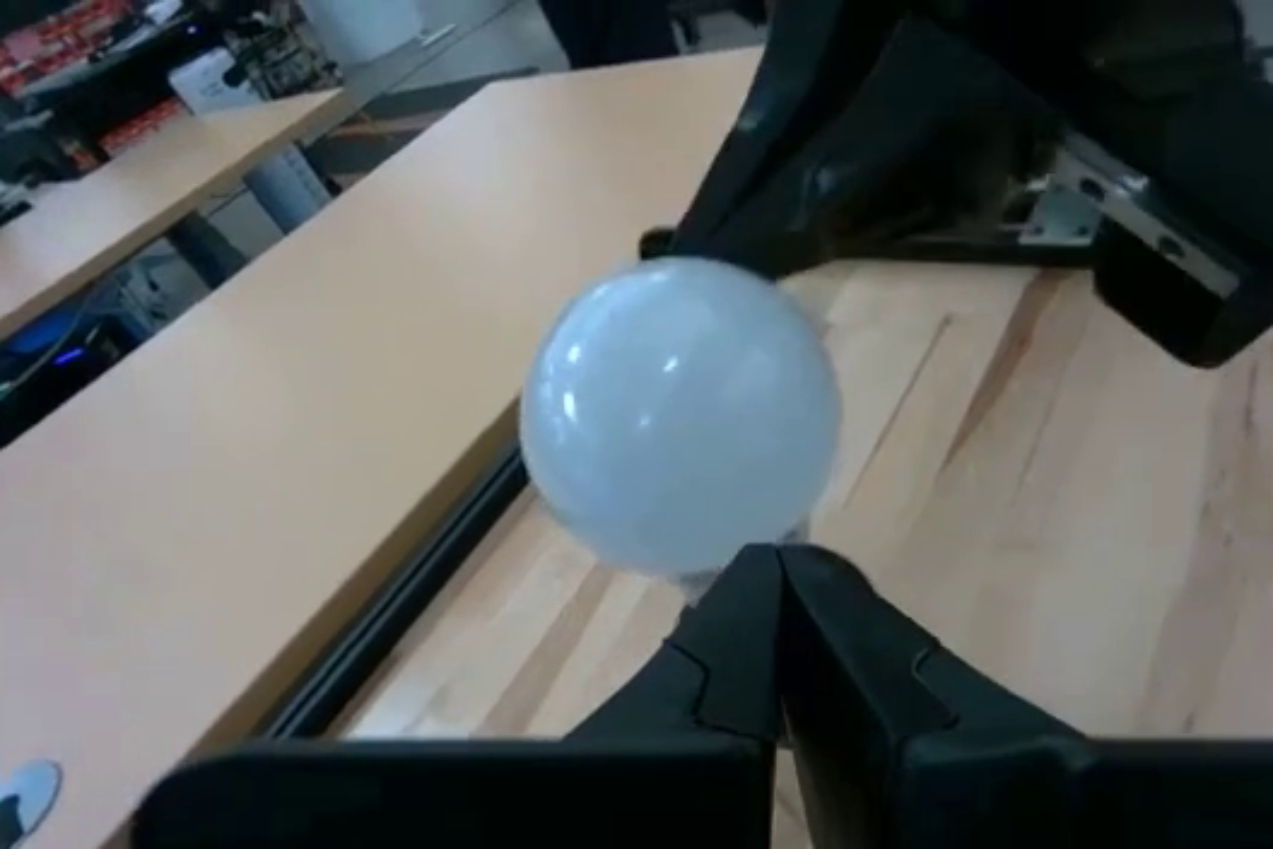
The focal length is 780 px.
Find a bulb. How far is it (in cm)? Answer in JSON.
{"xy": [681, 396], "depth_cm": 12.9}
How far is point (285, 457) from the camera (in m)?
0.741
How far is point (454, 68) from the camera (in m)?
4.297
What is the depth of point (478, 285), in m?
0.870
